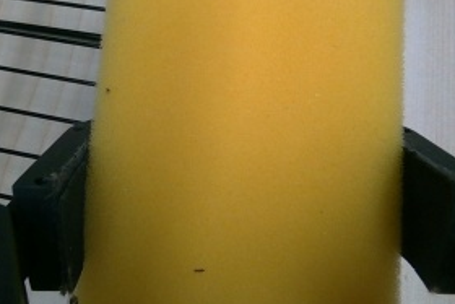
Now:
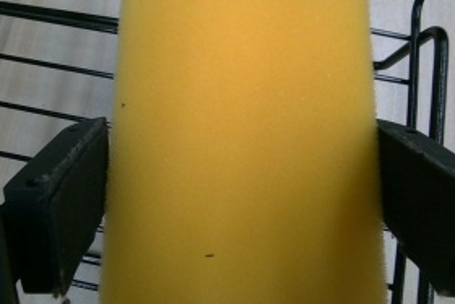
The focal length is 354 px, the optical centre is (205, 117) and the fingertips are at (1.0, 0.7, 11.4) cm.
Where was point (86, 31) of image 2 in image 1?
[34, 40]
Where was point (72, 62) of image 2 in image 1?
[22, 66]
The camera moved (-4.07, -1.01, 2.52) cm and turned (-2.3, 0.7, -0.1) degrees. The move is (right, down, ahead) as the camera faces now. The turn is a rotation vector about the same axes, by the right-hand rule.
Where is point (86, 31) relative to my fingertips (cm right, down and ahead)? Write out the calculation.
Same point in image 1: (34, 40)
Lens distortion: small
Corrected for the turn = (34, 40) rotated by (2.3, -0.7, 0.1) degrees = (27, 24)
Parallax in x = 27 − 86 = -59 px
Pixels from centre = 27 − 205 = -178 px
Depth = (focal length × move right − pixels from centre × move ahead) / parallax = (354 × (-4.07) − (-178) × 2.52) / (-59) = (-1440.78 − (-448.56)) / (-59) = -992.22 / (-59) = 16.8 cm
Right of the camera = (x − centre x) × depth / focal length = (86 − 205) × 16.8 / 354 = -5.6 cm
Down from the camera = (y − centre y) × depth / focal length = (31 − 117) × 16.8 / 354 = -4.1 cm
From the fingertips = (right, down, depth) − fingertips = (-5.6, -4.1, 16.8) − (1.0, 0.7, 11.4) = (-6.6, -4.8, 5.4) cm
Would the fingertips close on that exact spot? no
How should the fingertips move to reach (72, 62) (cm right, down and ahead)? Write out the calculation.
Same point in image 1: (22, 66)
Lens distortion: small
Corrected for the turn = (22, 66) rotated by (2.3, -0.7, 0.1) degrees = (15, 51)
Parallax in x = 15 − 72 = -57 px
Pixels from centre = 15 − 205 = -190 px
Depth = (focal length × move right − pixels from centre × move ahead) / parallax = (354 × (-4.07) − (-190) × 2.52) / (-57) = (-1440.78 − (-478.8)) / (-57) = -961.98 / (-57) = 16.9 cm
Right of the camera = (x − centre x) × depth / focal length = (72 − 205) × 16.9 / 354 = -6.3 cm
Down from the camera = (y − centre y) × depth / focal length = (62 − 117) × 16.9 / 354 = -2.6 cm
From the fingertips = (right, down, depth) − fingertips = (-6.3, -2.6, 16.9) − (1.0, 0.7, 11.4) = (-7.3, -3.3, 5.5) cm
Would the fingertips close on that exact spot? no
